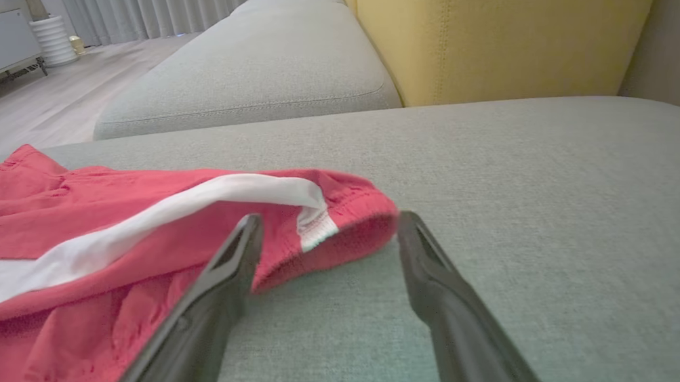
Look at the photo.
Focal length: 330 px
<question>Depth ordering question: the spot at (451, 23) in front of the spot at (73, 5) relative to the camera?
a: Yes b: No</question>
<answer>a</answer>
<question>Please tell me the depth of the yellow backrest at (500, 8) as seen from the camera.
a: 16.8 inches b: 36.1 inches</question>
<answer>a</answer>
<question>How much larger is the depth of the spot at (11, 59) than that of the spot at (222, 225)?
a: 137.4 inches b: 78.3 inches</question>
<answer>b</answer>
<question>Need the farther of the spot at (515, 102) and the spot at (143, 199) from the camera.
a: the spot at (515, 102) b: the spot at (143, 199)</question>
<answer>a</answer>
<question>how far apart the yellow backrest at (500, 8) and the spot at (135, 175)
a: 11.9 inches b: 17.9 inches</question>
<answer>b</answer>
